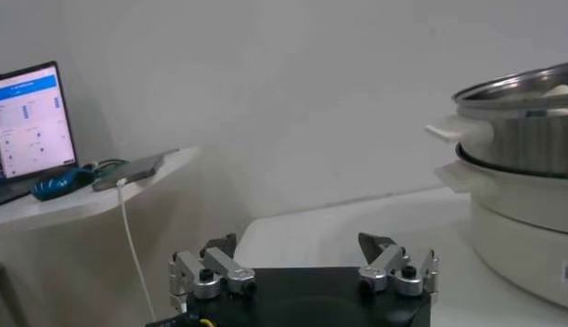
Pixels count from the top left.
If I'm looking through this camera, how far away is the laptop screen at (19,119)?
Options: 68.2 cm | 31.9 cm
68.2 cm
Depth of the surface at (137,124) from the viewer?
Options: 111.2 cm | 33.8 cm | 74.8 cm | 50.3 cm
74.8 cm
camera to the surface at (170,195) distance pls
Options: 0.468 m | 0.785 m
0.785 m
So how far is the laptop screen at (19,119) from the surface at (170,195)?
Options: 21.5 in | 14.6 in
14.6 in
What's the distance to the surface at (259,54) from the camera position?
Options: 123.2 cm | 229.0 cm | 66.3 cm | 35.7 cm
66.3 cm
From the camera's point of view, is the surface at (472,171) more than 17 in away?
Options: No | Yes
No
